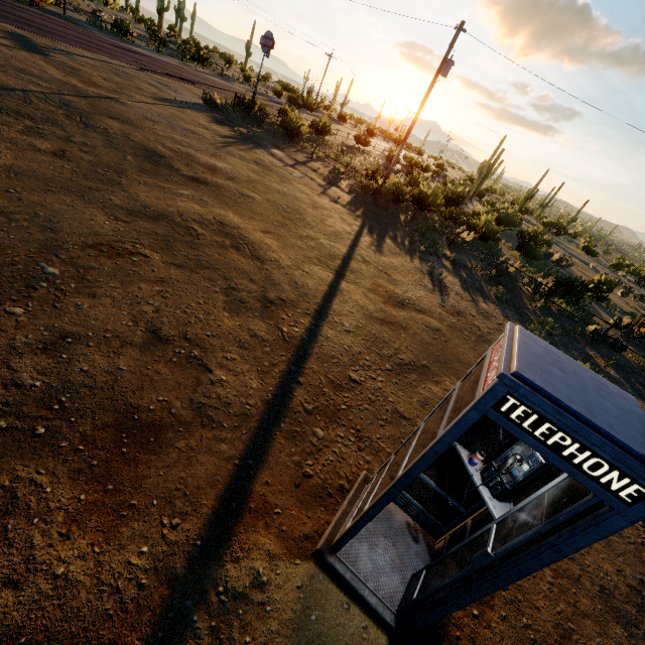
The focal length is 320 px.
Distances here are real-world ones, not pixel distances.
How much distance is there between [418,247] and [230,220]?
8.97 m

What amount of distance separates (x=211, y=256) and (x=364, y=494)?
212 inches

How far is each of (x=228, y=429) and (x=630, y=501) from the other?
3.58 metres

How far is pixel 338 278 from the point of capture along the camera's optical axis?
8.48 m

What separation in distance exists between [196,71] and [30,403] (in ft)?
125

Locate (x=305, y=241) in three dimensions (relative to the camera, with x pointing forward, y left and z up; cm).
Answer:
(952, 49, 239)

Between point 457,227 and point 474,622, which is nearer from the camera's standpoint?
point 474,622

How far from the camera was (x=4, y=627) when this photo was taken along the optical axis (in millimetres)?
2143

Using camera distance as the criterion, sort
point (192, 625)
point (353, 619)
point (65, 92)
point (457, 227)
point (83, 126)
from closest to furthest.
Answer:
point (192, 625) → point (353, 619) → point (83, 126) → point (65, 92) → point (457, 227)

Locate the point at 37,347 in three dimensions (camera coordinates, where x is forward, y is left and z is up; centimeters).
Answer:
(375, 331, -29)

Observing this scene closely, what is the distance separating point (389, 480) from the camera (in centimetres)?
287

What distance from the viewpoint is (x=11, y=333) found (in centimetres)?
376

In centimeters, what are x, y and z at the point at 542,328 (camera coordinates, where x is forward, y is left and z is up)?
(1213, -828, -21)

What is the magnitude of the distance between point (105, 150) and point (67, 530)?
948 cm

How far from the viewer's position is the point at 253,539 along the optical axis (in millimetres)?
3100

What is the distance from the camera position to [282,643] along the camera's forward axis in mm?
2645

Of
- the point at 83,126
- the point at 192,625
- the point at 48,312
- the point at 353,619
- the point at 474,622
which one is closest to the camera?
the point at 192,625

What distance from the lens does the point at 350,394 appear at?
5.26 m

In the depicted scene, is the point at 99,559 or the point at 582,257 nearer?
the point at 99,559

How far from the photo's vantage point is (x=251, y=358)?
16.4ft

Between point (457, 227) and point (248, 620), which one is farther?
point (457, 227)

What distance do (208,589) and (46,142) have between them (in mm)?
10001

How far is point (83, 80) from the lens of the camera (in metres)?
12.8
